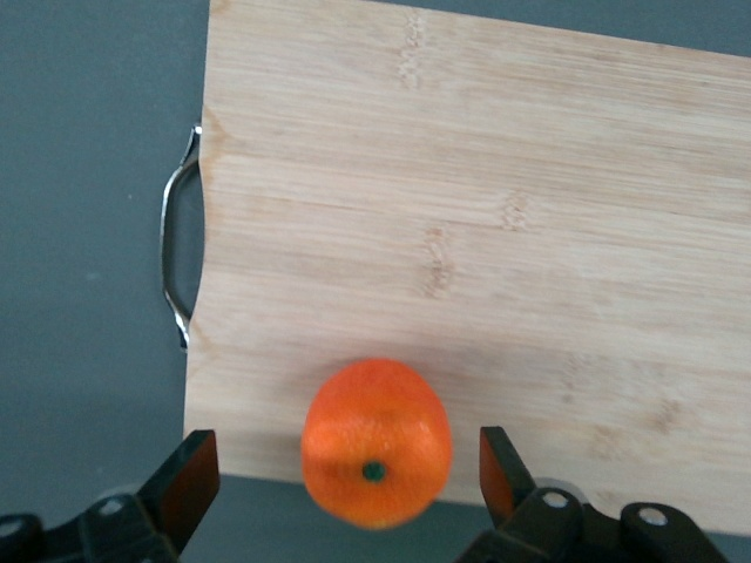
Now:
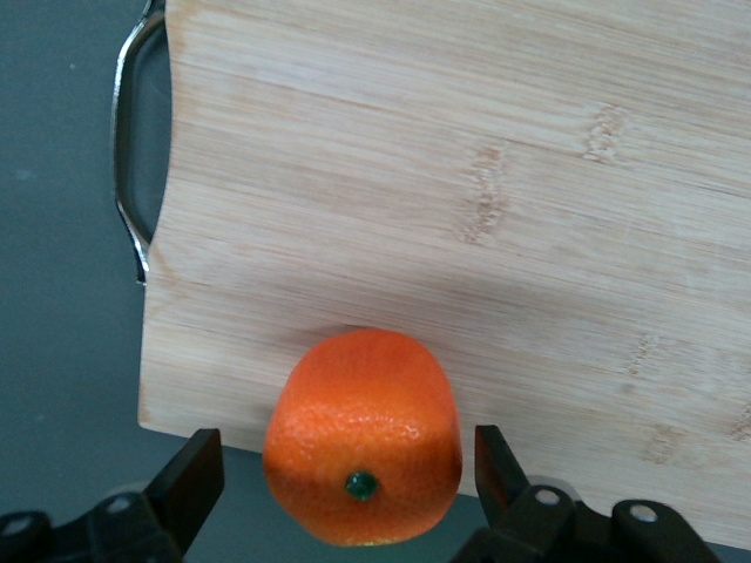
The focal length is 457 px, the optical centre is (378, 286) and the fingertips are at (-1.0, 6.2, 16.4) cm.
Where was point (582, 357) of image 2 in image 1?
[528, 376]
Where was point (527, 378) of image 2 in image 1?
[488, 397]
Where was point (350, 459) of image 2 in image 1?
[366, 452]
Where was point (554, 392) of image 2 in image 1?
[511, 407]
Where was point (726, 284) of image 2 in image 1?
[626, 310]
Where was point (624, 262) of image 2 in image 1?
[546, 300]
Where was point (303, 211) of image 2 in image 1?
[303, 285]
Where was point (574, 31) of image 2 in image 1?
[482, 145]
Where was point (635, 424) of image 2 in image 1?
[579, 427]
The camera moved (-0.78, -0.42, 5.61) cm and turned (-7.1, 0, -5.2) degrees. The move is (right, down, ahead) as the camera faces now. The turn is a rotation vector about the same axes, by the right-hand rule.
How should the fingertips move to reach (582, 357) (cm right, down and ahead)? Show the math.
In image 1: (528, 376)
Lens distortion: small
Without the rotation = (528, 376) rotated by (7.1, 0, 5.2) degrees = (519, 331)
Shift in x = 519 - 582 = -63 px
Pixels from centre = 519 - 378 = 141 px
Depth = (focal length * move right - pixels from centre * move ahead) / shift = (457 * (-0.78) - 141 * 5.61) / (-63) = (-356.46 - 791.01) / (-63) = -1147.47 / (-63) = 18.2 cm
Right of the camera = (x - centre x) * depth / focal length = (582 - 378) * 18.2 / 457 = 8.1 cm
Down from the camera = (y - centre y) * depth / focal length = (357 - 286) * 18.2 / 457 = 2.8 cm
From the fingertips = (right, down, depth) - fingertips = (8.1, 2.8, 18.2) - (-1.0, 6.2, 16.4) = (9.1, -3.4, 1.8) cm
Would the fingertips close on that exact spot? no
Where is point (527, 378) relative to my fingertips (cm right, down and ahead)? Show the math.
In image 1: (488, 397)
Lens distortion: small
Without the rotation = (488, 397) rotated by (7.1, 0, 5.2) degrees = (478, 348)
Shift in x = 478 - 527 = -49 px
Pixels from centre = 478 - 378 = 100 px
Depth = (focal length * move right - pixels from centre * move ahead) / shift = (457 * (-0.78) - 100 * 5.61) / (-49) = (-356.46 - 561) / (-49) = -917.46 / (-49) = 18.7 cm
Right of the camera = (x - centre x) * depth / focal length = (527 - 378) * 18.7 / 457 = 6.1 cm
Down from the camera = (y - centre y) * depth / focal length = (378 - 286) * 18.7 / 457 = 3.8 cm
From the fingertips = (right, down, depth) - fingertips = (6.1, 3.8, 18.7) - (-1.0, 6.2, 16.4) = (7.1, -2.4, 2.3) cm
Would the fingertips close on that exact spot? no
